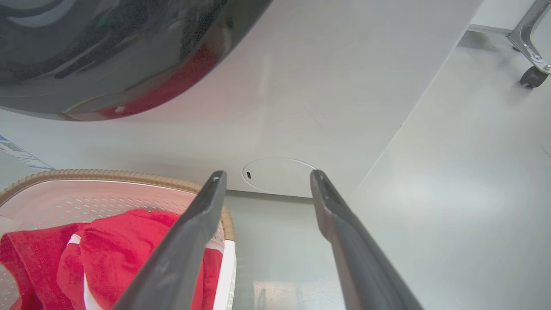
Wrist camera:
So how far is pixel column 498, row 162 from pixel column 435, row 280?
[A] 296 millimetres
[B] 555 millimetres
A
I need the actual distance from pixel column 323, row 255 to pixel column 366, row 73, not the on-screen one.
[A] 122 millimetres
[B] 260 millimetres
B
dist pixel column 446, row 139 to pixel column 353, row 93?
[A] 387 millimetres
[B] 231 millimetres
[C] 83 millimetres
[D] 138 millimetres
A
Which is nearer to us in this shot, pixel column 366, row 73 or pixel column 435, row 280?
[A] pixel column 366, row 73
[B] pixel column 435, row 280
A
